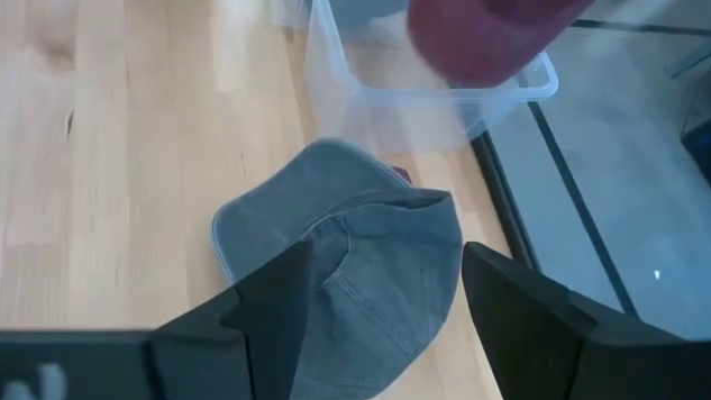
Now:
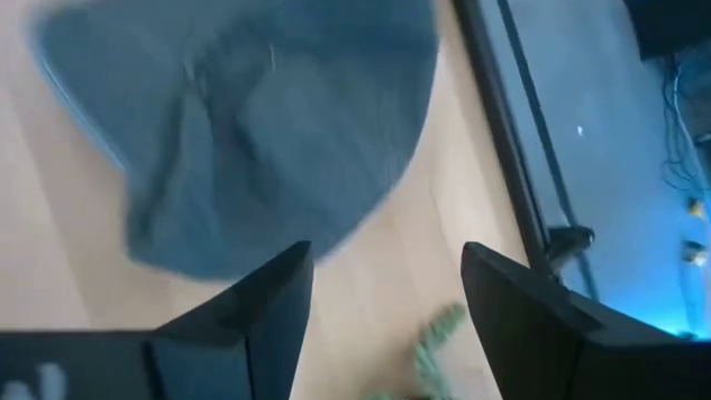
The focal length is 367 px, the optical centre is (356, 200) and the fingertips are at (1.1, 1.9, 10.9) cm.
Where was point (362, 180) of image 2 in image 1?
[407, 337]
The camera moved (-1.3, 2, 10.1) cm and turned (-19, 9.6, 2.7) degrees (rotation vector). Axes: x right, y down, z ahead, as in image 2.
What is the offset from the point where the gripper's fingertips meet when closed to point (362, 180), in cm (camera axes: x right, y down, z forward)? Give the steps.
In image 1: (407, 337)
Lens distortion: small
Without the rotation = (407, 337) rotated by (19, -9.6, -2.7) degrees = (347, 208)
Shift in y = 208 - 180 = 28 px
Pixels from centre = 208 - 200 = 8 px
Depth = (focal length * move down - pixels from centre * move ahead) / shift = (367 * 2 - 8 * 10.1) / 28 = (734 - 80.8) / 28 = 653.2 / 28 = 23.3 cm
Right of the camera = (x - centre x) * depth / focal length = (362 - 356) * 23.3 / 367 = 0.4 cm
Down from the camera = (y - centre y) * depth / focal length = (180 - 200) * 23.3 / 367 = -1.3 cm
From the fingertips = (right, down, depth) - fingertips = (0.4, -1.3, 23.3) - (1.1, 1.9, 10.9) = (-0.7, -3.2, 12.4) cm
Would closing now pinch that exact spot? no
